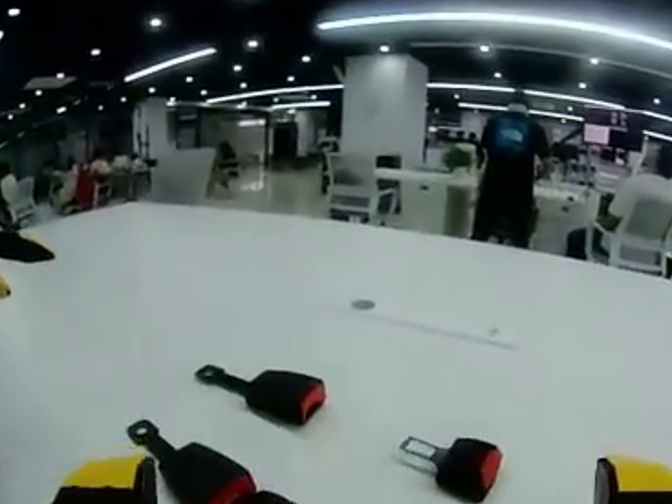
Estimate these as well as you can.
What depth would a depth sensor at the camera report for pixel <233, 343>?
Options: 0.5 m | 1.4 m | 0.3 m | 0.8 m
0.5 m
closer to camera: pixel <596, 94> or pixel <231, 57>?
Options: pixel <231, 57> | pixel <596, 94>
pixel <596, 94>
What is the distance between the camera and pixel <434, 37>?
Options: 7.0 m | 4.6 m
4.6 m
